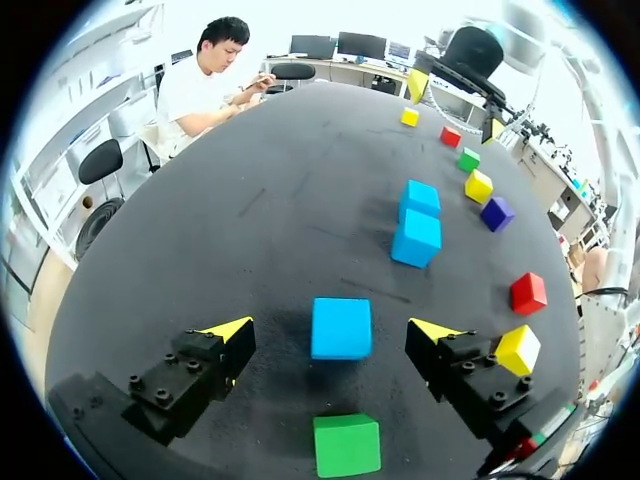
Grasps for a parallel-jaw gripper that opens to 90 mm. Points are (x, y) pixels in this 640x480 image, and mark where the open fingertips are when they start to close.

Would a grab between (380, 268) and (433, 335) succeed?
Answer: No

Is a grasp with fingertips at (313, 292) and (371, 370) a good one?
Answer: Yes

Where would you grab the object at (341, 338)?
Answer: [[292, 334], [378, 335]]

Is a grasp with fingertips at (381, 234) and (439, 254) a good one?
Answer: Yes

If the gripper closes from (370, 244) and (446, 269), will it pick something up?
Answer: Yes

